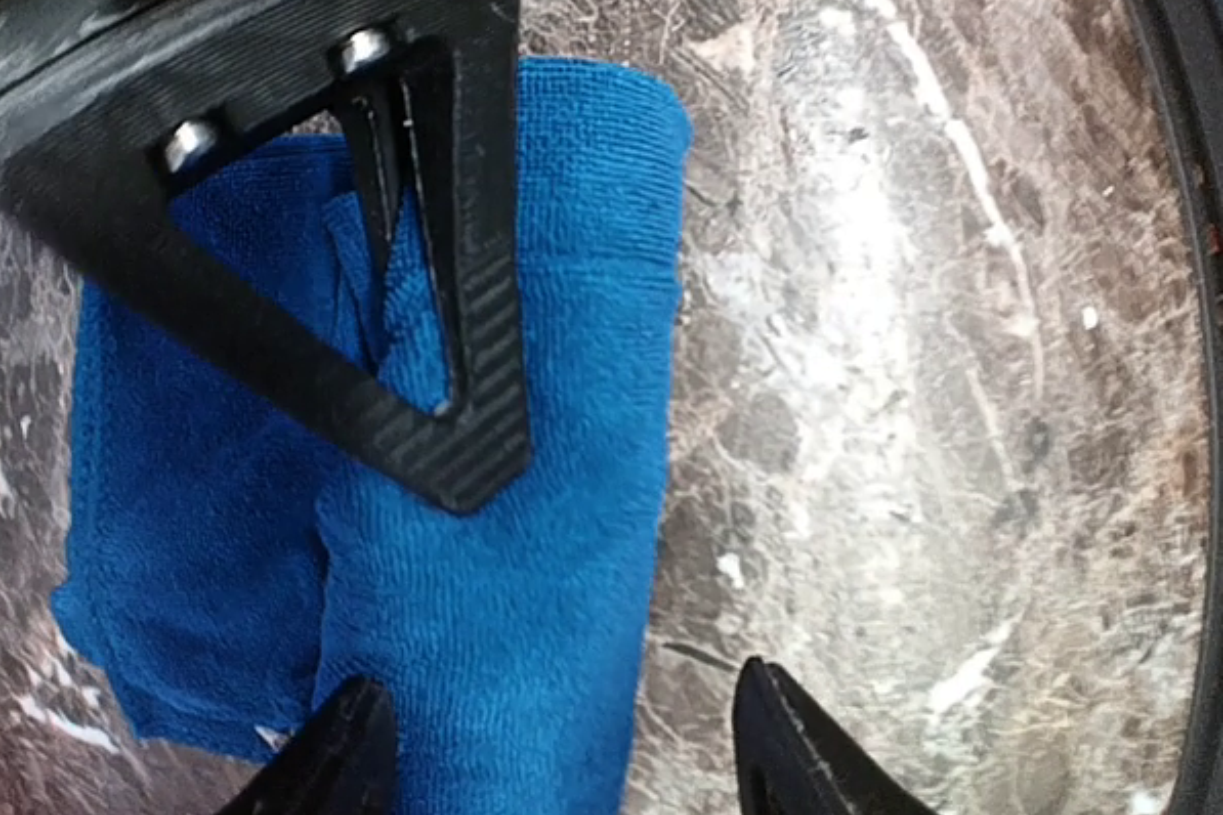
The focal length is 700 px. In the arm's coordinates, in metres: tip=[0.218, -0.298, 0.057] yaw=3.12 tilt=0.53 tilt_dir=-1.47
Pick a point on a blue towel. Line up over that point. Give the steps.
Blue towel: pixel (509, 555)
Where the gripper would land: (567, 704)
Error right in the image ~ -0.007 m
Error up in the image ~ 0.023 m
Image right, in the arm's axes = (cos(yaw), sin(yaw)) = (cos(3.12), sin(3.12)) = (-1.000, 0.022)
Image up, in the arm's axes = (-sin(yaw), cos(yaw)) = (-0.022, -1.000)
Move = error right * image right + error up * image up = -0.007 * (-1.000, 0.022) + 0.023 * (-0.022, -1.000) = (0.006, -0.023) m
Target = tip + move = (0.218, -0.298) + (0.006, -0.023) = (0.224, -0.321) m
Distance to move = sqrt(0.006**2 + (-0.023)**2) = 0.024 m
Already lined up (within 0.02 m)? 0.024 >= 0.02, so no
